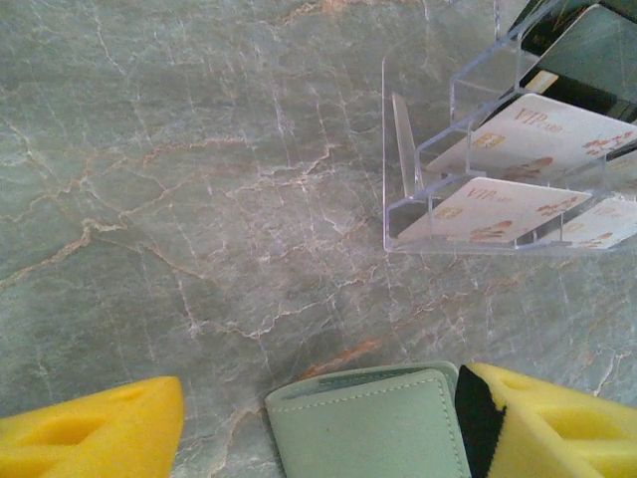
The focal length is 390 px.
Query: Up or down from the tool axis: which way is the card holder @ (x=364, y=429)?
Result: down
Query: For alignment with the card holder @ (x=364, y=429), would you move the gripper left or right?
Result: right
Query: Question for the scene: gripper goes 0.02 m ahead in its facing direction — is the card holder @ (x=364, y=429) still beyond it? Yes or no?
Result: yes
